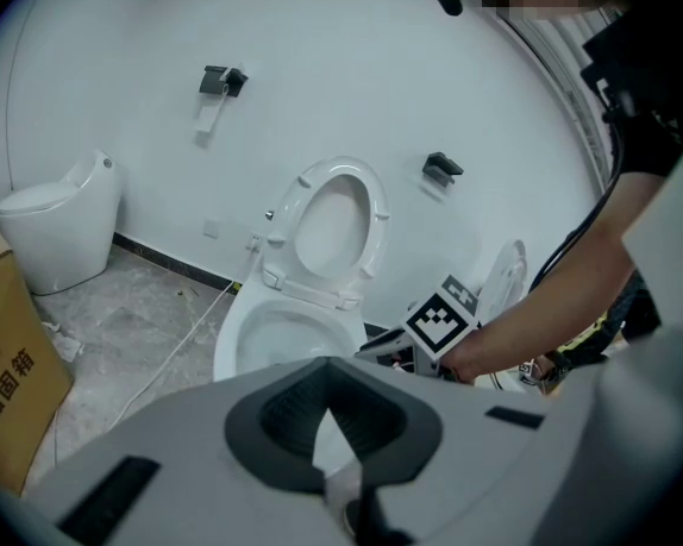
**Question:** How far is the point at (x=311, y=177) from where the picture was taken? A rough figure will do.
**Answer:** 48 cm

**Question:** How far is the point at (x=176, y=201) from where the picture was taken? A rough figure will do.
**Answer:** 70 cm

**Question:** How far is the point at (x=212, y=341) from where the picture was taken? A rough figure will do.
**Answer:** 64 cm

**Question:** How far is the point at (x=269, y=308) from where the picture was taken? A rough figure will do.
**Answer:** 48 cm

